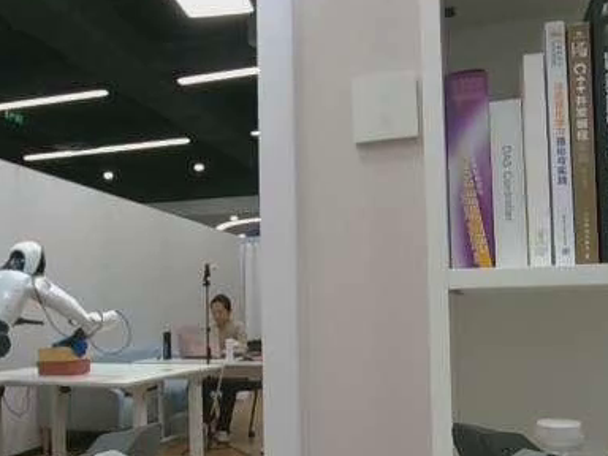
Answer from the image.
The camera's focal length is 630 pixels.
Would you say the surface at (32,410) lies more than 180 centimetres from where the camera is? yes
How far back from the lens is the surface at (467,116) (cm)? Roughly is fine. ~63 centimetres
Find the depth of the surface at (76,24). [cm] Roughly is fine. ~535 centimetres
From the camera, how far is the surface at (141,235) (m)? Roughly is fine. ~6.01 metres
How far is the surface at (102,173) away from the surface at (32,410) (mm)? ~3776 millimetres
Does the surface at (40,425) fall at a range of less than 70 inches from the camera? no
